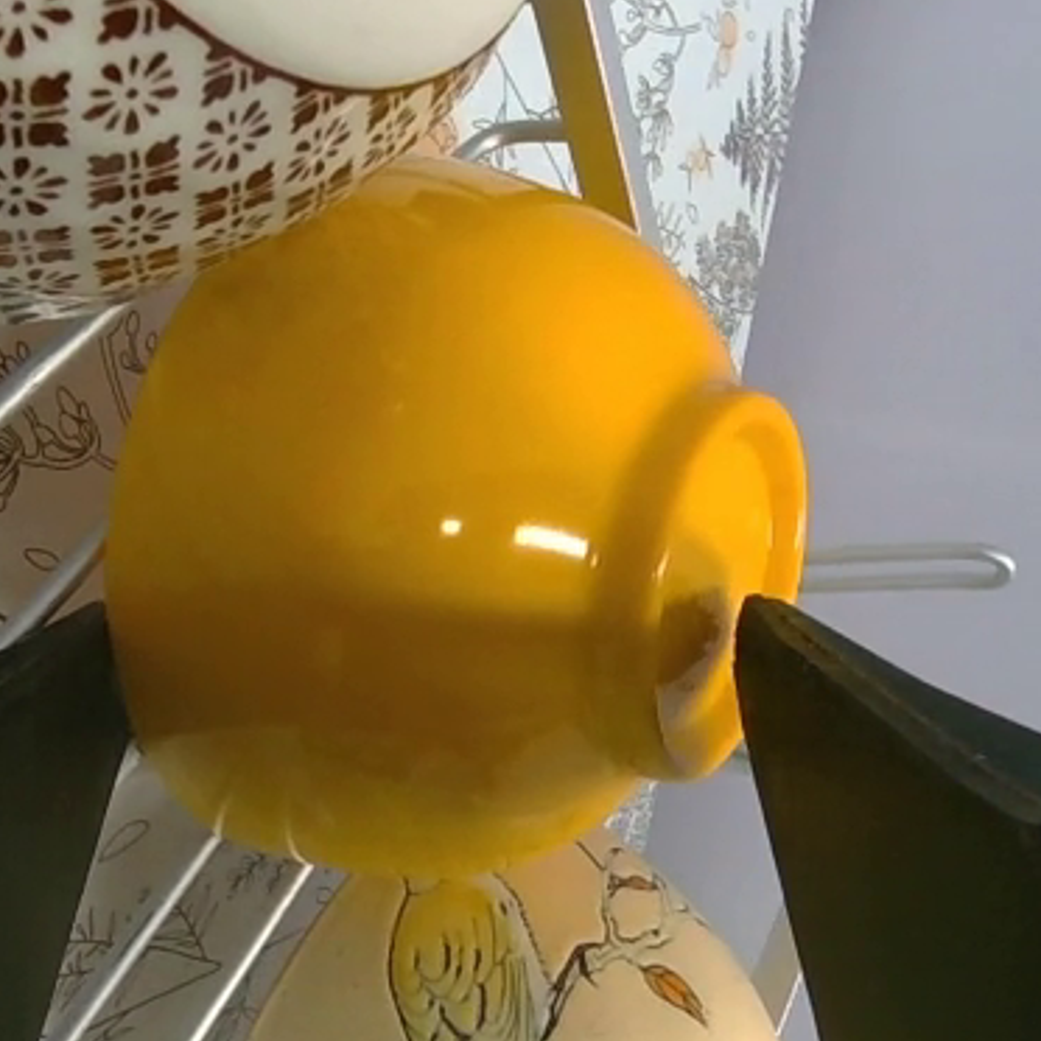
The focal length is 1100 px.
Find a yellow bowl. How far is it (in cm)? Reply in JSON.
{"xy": [454, 482], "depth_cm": 11.8}
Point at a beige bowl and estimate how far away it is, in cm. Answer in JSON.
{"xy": [555, 1000], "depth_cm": 17.0}
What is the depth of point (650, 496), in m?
0.124
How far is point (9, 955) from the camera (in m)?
0.108
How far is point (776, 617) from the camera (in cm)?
13.6
